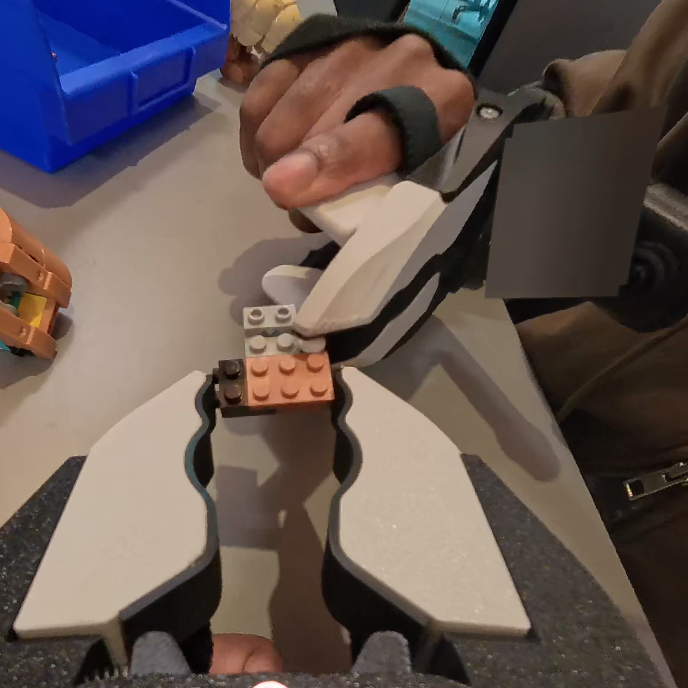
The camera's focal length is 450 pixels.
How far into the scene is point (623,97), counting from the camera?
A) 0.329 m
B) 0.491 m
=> A
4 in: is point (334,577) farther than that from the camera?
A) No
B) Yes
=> A
